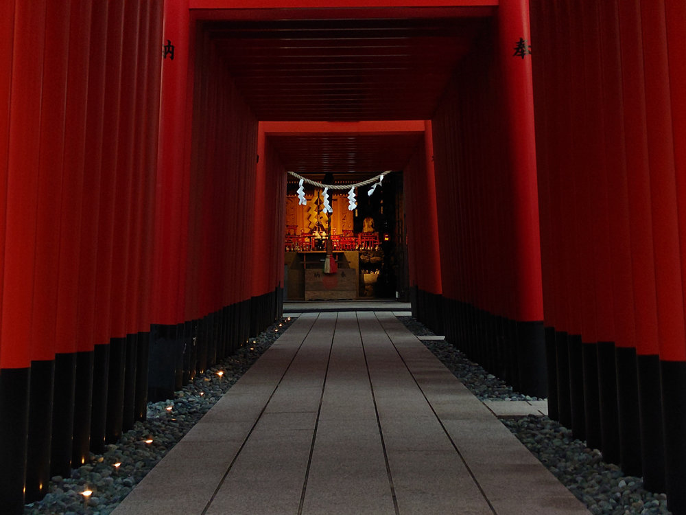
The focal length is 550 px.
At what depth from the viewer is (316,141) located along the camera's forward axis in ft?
29.7

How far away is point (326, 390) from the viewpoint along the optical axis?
420 centimetres

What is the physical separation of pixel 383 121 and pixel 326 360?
4.16 meters

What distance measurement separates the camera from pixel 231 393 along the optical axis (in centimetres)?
412

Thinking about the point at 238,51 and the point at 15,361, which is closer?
the point at 15,361

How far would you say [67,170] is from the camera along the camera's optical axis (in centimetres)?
231

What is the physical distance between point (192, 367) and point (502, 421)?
8.57ft

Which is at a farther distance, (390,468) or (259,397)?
(259,397)

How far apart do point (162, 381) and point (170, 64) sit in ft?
7.67

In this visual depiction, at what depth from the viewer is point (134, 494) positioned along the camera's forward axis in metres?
2.16

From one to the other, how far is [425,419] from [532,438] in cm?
63

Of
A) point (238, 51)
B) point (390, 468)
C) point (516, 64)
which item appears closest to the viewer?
point (390, 468)

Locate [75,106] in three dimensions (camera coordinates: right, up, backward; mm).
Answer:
(-1145, 645, -2354)

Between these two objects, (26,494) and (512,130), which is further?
(512,130)

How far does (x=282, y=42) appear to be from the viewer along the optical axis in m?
5.01

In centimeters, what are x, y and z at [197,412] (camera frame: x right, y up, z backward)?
(-96, -102, -361)

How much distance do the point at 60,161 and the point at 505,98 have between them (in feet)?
10.4

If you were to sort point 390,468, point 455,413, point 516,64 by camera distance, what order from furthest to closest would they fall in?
point 516,64 → point 455,413 → point 390,468

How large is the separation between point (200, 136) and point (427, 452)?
3156 mm

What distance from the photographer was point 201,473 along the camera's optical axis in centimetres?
240

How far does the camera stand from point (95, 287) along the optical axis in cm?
270

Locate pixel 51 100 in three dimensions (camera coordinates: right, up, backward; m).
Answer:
(-1.13, 0.61, -2.13)

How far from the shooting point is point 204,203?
488cm
